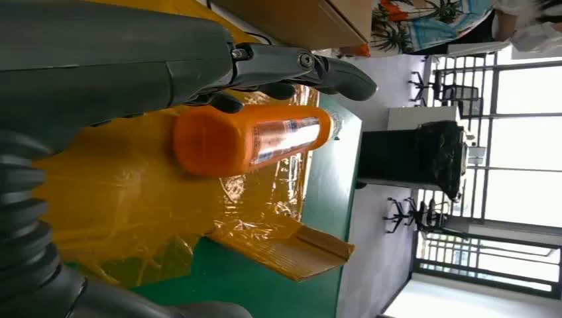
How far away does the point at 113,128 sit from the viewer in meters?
0.19
